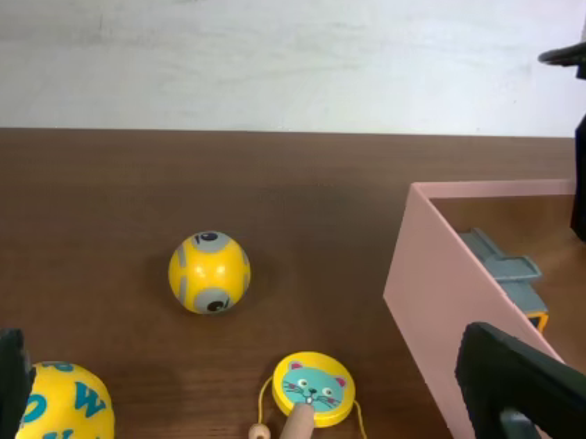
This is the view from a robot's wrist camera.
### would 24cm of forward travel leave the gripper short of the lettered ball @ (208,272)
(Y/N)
N.

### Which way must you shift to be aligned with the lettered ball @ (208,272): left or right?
To line up with the lettered ball @ (208,272), the gripper must shift left.

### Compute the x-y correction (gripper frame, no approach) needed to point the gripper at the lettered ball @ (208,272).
The sideways and vertical offset from the gripper's axis to the lettered ball @ (208,272) is 2.6cm to the left and 11.2cm down.

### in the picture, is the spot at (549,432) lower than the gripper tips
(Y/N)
Y.

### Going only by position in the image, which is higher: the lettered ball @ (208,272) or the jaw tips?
The lettered ball @ (208,272) is higher in the image.

